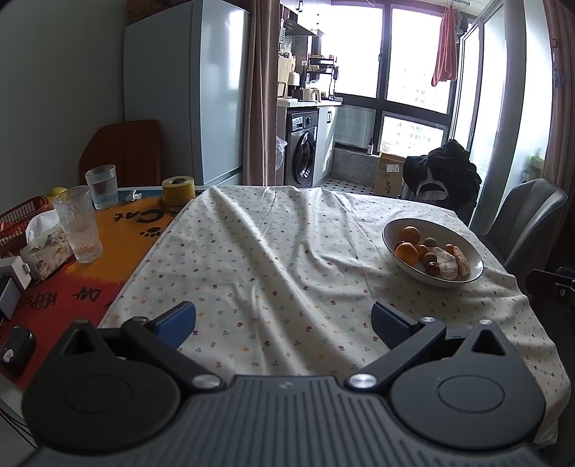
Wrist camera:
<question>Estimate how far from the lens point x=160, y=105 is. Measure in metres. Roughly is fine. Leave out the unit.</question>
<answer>1.00</answer>
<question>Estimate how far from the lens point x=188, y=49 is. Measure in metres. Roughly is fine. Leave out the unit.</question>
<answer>0.82</answer>
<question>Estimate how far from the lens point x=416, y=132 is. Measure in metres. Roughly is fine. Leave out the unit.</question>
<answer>2.51</answer>
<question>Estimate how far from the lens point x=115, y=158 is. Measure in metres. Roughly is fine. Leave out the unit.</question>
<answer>0.99</answer>
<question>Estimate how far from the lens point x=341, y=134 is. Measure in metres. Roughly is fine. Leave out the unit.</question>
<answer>2.88</answer>
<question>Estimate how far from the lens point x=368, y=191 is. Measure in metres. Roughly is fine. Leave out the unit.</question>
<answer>2.70</answer>
